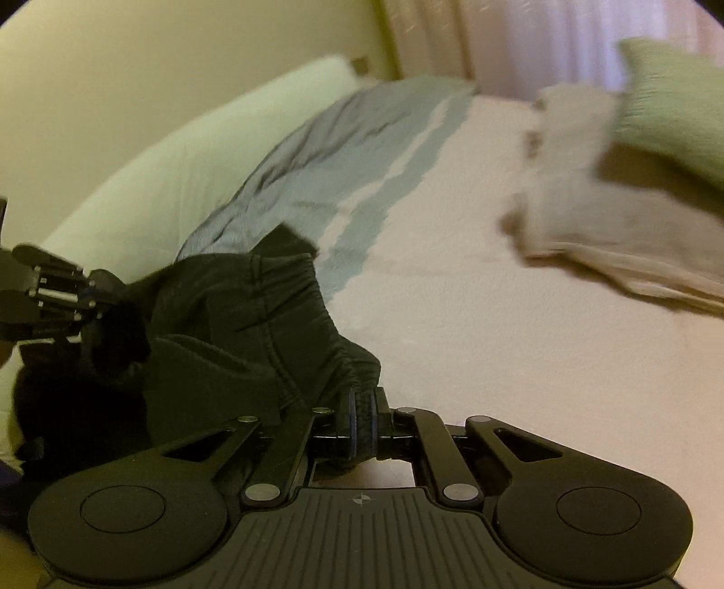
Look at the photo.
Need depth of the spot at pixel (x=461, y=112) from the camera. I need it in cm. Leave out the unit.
77.9
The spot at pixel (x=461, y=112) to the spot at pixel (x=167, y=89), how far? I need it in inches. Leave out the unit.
30.5
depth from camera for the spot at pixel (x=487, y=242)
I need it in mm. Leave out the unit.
448
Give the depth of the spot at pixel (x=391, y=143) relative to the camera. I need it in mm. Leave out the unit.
707
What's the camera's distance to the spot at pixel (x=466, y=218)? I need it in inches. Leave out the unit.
19.4
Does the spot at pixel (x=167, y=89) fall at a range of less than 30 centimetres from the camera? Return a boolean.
false
